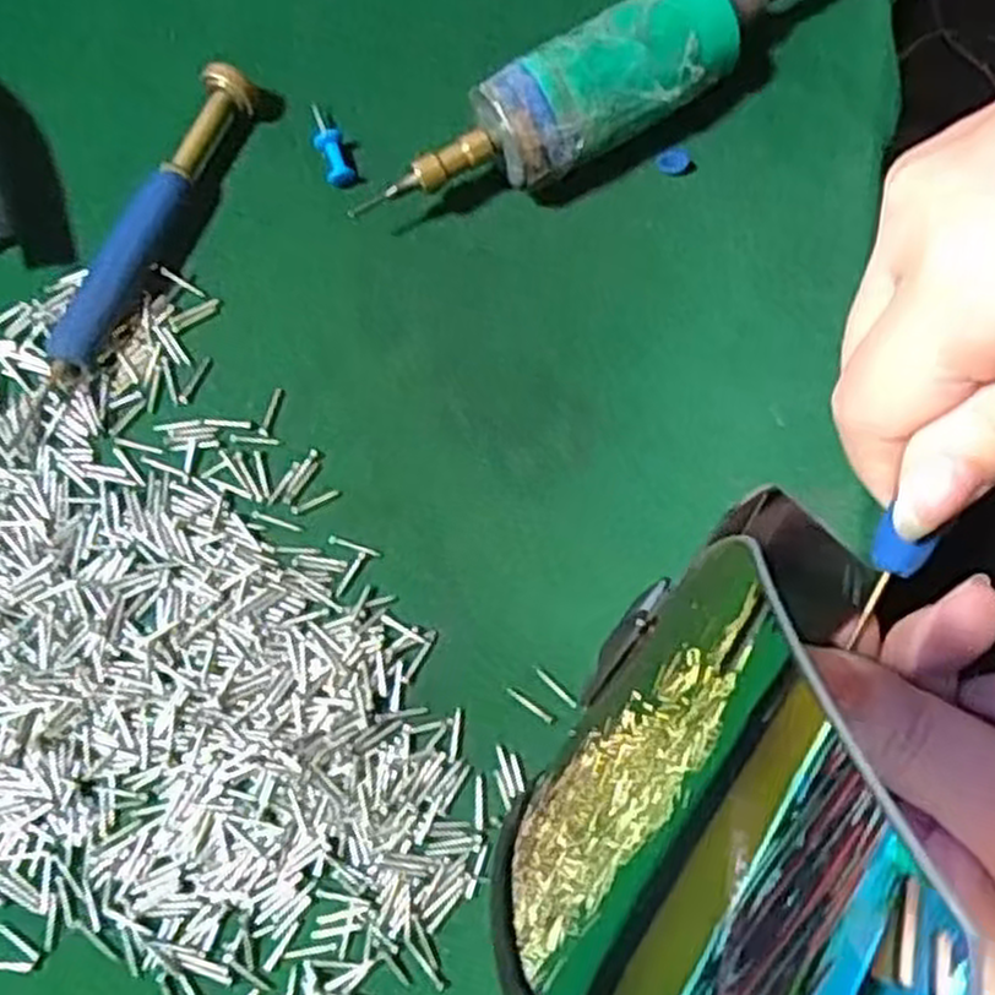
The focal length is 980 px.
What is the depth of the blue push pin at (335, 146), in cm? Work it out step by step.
Edges: (314, 104), (347, 188)
Real size across the line of sight ≈ 2.3 cm
Size in pixels = sqrt((347 - 314)^2 + (188 - 104)^2) = 90 px
Depth = focal length * real size / size in pixels = 980 * 2.3 / 90 = 25.0 cm
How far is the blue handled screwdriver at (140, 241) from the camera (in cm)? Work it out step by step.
Edges: (238, 69), (57, 380)
Real size across the line of sight ≈ 9.0 cm
Size in pixels = sqrt((238 - 57)^2 + (380 - 69)^2) = 360 px
Depth = focal length * real size / size in pixels = 980 * 9.0 / 360 = 24.5 cm
